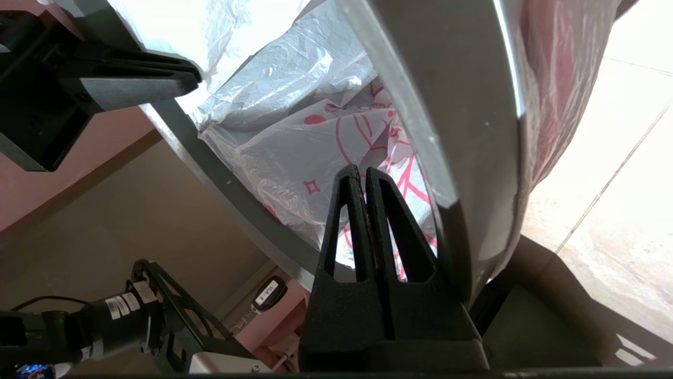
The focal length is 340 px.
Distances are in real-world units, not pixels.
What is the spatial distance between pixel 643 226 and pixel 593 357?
325mm

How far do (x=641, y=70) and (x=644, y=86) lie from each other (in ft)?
0.045

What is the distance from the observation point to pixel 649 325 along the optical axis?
1.389 ft

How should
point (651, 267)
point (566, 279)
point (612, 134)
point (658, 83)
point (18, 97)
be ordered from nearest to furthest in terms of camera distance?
point (18, 97) < point (658, 83) < point (612, 134) < point (651, 267) < point (566, 279)

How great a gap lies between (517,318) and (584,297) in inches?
3.87

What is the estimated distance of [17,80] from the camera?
7.56 inches

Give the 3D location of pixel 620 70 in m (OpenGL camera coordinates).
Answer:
(0.214, 0.092, -0.256)

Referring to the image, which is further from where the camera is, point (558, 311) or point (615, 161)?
point (558, 311)

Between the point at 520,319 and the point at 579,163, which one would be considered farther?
the point at 520,319

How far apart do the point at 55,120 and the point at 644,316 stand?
0.626 meters

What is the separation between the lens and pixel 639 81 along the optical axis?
25.2cm

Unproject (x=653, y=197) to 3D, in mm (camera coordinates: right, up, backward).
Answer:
(286, -5, -306)

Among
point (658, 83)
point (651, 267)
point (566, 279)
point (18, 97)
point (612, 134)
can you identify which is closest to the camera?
point (18, 97)

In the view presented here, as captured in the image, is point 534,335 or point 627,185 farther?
point 534,335

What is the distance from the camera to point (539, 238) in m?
0.445

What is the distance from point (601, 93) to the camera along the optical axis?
27.7 centimetres

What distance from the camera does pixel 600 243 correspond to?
1.257ft

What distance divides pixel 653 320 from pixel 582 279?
0.270 ft

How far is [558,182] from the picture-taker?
0.366m

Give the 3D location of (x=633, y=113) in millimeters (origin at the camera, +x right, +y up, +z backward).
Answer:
(236, 62, -270)

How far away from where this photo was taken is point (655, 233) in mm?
330

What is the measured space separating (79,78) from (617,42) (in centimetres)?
36.6

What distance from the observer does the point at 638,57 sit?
0.243 m
